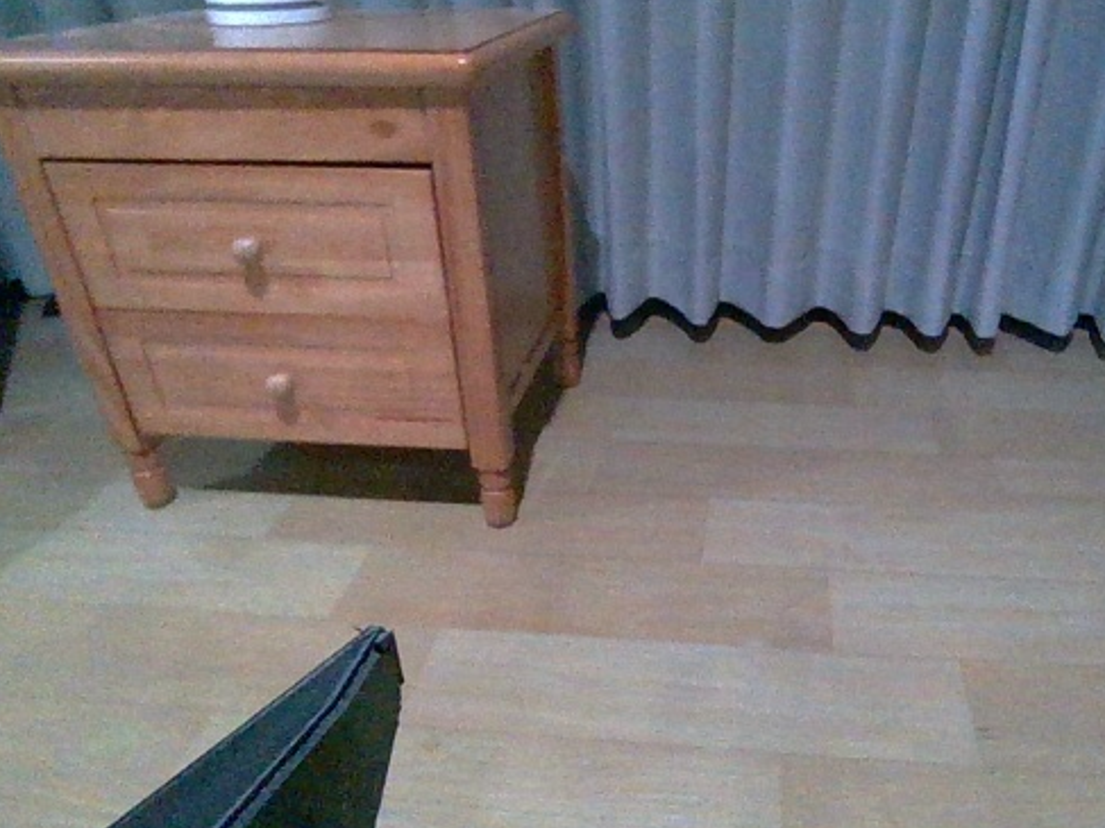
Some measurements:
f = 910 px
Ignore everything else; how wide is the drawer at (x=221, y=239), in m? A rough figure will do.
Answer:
About 0.14 m.
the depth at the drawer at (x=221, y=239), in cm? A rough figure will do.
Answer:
About 83 cm.
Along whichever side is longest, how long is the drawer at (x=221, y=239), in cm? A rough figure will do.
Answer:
About 35 cm.
